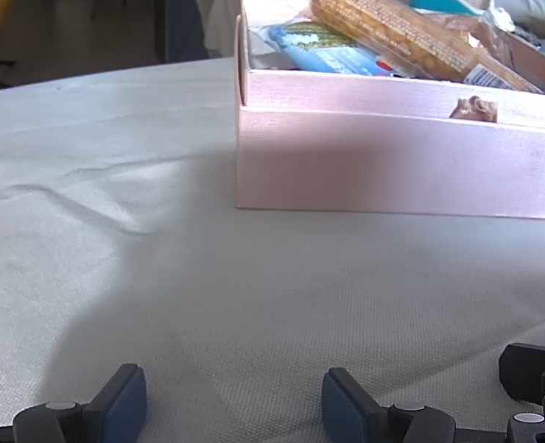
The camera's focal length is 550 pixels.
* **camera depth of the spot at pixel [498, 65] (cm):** 27.6
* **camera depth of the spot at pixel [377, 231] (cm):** 24.9
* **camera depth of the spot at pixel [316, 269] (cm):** 22.1
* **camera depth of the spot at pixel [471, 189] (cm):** 25.7
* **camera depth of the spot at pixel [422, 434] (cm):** 8.8
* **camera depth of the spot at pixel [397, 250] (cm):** 23.7
